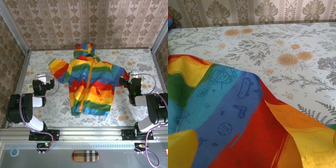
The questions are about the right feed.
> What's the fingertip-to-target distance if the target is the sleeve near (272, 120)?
~0.095 metres.
